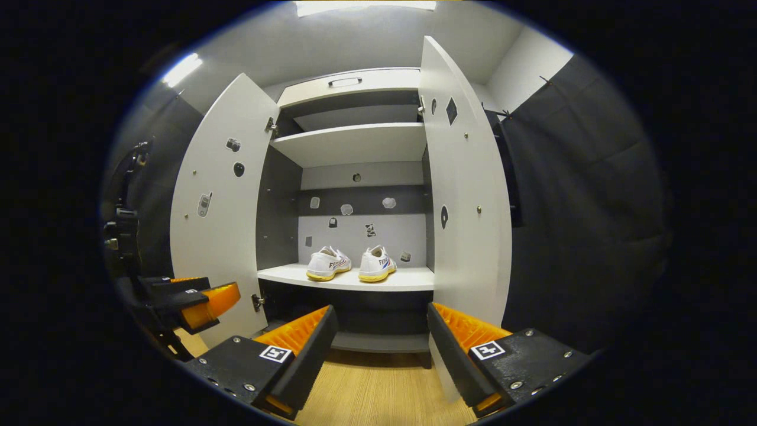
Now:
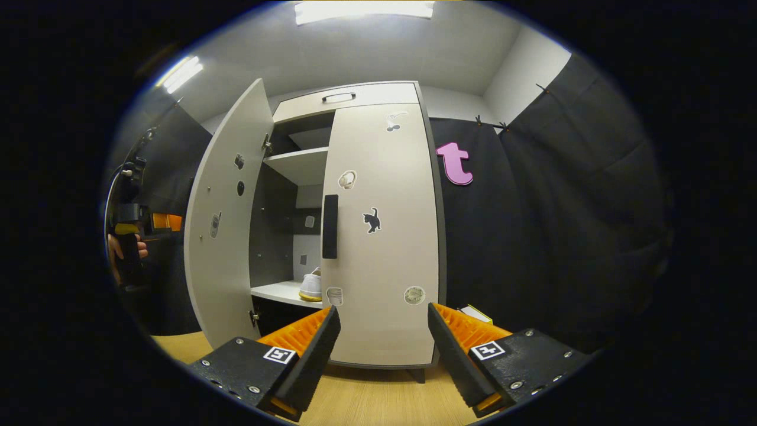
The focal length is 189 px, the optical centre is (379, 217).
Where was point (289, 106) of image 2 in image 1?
[295, 91]
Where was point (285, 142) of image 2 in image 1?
[291, 125]
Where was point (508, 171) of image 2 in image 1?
[512, 158]
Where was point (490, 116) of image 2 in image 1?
[493, 104]
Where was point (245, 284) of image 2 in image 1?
[251, 267]
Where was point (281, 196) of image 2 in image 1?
[286, 177]
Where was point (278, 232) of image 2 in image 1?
[283, 214]
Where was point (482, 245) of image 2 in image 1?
hidden
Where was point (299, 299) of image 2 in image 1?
[307, 280]
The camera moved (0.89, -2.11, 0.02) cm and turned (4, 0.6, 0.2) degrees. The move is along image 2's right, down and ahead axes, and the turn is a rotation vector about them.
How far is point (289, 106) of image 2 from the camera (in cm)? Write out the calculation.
In image 1: (295, 91)
Lens distortion: too large to triangulate
Estimated depth ≈ 52.0 cm
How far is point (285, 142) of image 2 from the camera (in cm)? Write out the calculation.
In image 1: (291, 125)
Lens distortion: too large to triangulate
Estimated depth ≈ 61.1 cm
